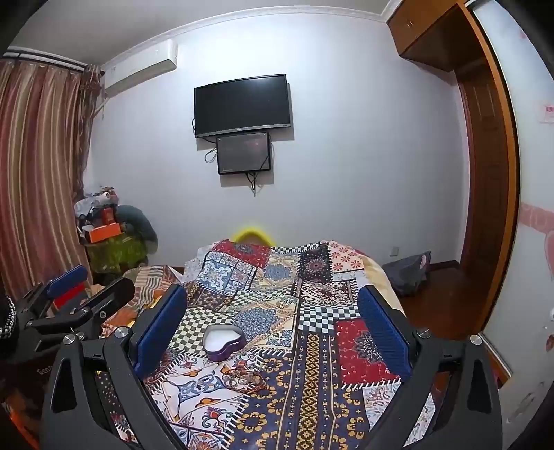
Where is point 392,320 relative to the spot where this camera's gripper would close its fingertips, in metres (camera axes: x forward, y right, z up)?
(-0.047, 0.056, -0.006)

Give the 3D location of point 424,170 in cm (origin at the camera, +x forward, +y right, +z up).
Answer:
(143.5, 132.4, 50.5)

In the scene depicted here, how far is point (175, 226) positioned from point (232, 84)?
4.141ft

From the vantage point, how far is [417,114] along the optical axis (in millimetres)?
1312

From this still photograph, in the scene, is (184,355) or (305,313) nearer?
(184,355)

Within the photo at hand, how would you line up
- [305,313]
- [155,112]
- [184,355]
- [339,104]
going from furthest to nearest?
[155,112] > [339,104] > [305,313] > [184,355]

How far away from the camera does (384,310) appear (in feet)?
0.295

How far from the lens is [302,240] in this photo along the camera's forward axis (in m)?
1.692

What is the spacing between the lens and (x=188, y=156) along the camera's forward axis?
157.9 centimetres

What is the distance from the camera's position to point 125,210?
4.824 ft

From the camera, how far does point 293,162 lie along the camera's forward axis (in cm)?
153.3

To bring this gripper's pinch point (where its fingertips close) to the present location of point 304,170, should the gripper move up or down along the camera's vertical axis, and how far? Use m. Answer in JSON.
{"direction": "up", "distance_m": 0.470}

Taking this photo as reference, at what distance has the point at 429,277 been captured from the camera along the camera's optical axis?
5.174 ft

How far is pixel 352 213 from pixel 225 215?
1.012 m

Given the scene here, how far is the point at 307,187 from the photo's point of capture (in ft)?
5.168

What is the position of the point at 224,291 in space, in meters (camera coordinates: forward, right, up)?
(0.734, -0.162, -0.226)

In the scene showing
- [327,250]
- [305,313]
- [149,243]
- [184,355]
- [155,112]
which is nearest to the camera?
[184,355]

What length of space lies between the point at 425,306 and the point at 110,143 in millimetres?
3177

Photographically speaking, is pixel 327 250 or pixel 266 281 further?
pixel 327 250

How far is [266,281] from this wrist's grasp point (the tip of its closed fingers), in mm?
712

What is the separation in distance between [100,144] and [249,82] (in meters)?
1.665

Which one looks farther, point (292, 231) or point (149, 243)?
point (149, 243)

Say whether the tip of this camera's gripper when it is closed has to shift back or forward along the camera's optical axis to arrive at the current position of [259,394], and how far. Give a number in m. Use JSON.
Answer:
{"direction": "forward", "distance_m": 0.136}

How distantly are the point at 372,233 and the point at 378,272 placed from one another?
3.201ft

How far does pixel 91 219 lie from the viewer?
4.403 ft

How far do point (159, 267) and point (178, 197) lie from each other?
0.723 metres

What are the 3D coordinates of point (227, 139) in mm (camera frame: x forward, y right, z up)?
(1459, -311, 657)
